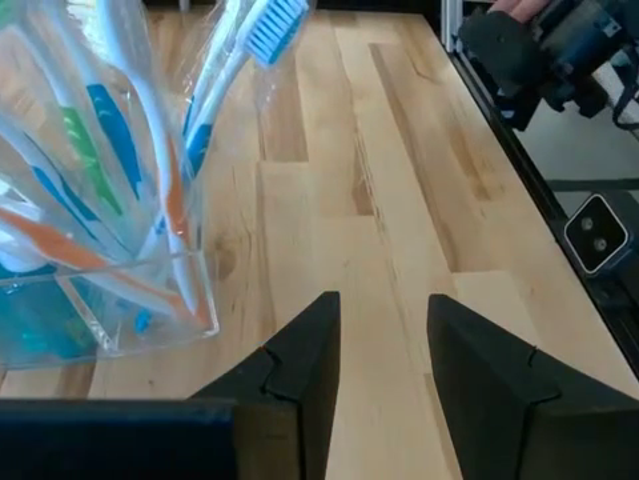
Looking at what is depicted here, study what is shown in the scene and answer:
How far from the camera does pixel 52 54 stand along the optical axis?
0.168 m

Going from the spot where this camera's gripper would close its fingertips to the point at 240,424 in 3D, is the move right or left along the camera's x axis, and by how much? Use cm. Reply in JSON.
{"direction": "left", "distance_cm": 2.3}

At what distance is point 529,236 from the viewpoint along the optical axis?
32.3 centimetres

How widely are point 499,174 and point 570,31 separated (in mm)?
119

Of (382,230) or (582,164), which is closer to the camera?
(382,230)

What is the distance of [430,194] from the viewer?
1.142 ft

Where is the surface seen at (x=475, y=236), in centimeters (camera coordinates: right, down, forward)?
(11.9, -0.3, 32.0)

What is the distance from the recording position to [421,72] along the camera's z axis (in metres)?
0.479

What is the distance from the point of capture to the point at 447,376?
87 mm

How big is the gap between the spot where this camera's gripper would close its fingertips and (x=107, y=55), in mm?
111

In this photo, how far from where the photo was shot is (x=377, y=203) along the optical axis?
33.7 centimetres

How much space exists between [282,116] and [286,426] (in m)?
0.380

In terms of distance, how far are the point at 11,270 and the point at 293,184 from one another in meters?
0.199

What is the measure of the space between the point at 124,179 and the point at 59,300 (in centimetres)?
6.5

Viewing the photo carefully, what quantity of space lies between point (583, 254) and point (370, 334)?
0.539 feet

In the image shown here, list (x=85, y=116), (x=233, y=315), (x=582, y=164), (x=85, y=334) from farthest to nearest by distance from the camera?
(x=582, y=164) → (x=233, y=315) → (x=85, y=334) → (x=85, y=116)

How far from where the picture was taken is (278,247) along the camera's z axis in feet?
0.994

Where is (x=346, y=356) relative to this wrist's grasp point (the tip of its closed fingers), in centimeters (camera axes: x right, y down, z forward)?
(0.0, 4.8, 14.2)

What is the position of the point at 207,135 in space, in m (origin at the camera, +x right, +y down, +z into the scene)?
(-0.048, -0.045, 0.187)

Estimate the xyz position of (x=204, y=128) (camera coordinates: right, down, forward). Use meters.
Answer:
(-0.048, -0.047, 0.185)

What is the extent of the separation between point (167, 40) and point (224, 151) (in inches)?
8.26

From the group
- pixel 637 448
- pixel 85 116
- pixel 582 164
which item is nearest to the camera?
pixel 637 448

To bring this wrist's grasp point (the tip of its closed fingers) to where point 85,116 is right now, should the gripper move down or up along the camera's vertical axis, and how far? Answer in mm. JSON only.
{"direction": "up", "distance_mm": 72}

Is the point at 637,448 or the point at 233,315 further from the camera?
the point at 233,315

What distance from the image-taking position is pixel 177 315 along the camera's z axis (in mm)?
243

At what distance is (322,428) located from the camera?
0.266 feet

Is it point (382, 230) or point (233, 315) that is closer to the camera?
point (233, 315)
